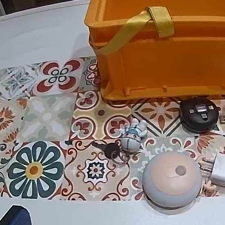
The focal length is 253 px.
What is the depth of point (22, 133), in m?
0.381
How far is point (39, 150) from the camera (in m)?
0.359
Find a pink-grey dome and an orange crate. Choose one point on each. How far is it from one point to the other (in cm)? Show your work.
Pink-grey dome: pixel (170, 182), depth ~ 28.2 cm
Orange crate: pixel (191, 34), depth ~ 29.5 cm
Offset in the image plane ~ 18.3 cm
Depth offset = 29.5 - 28.2 = 1.3 cm
Total distance = sqrt(offset in the image plane**2 + depth offset**2) = sqrt(18.3**2 + 1.3**2) = 18.3 cm
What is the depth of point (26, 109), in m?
0.411
